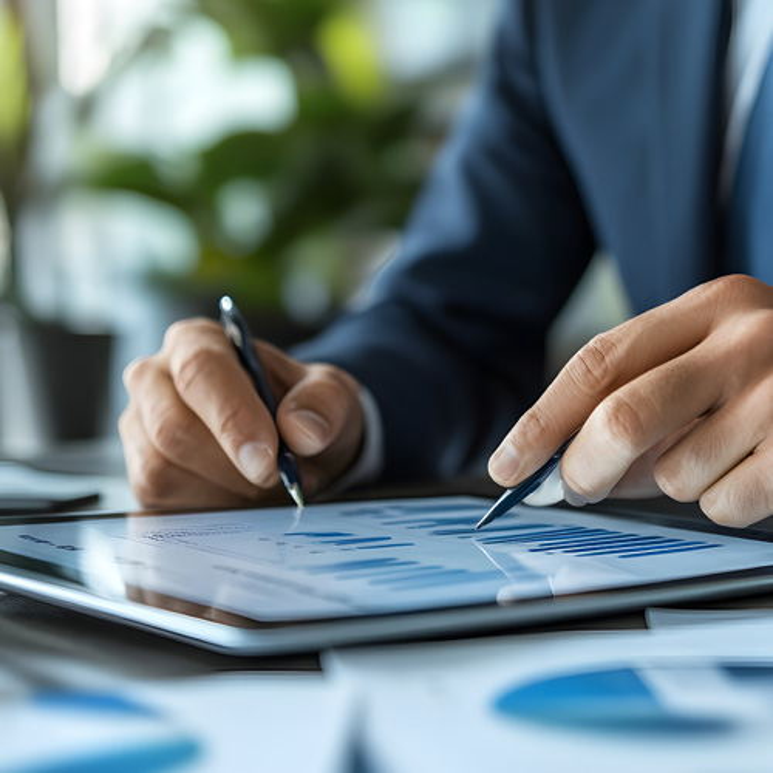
Which is more close to camera, the spot at pixel column 634, row 436 or the black pen at column 260, row 387? -> spot at pixel column 634, row 436
Distance of the black pen at column 260, row 387 relative to the spot at pixel column 668, row 20 in metres? -> 0.443
Estimate, in the real 3D scene, the distance from the spot at pixel column 463, row 422 to the spot at pixel column 424, row 300. Answer in metres. -> 0.105
Give me the range from the camera to the spot at pixel column 668, row 20. Answer in metres. -> 1.034
what depth is the spot at pixel column 424, row 300 at
Answer in metres. -> 1.120
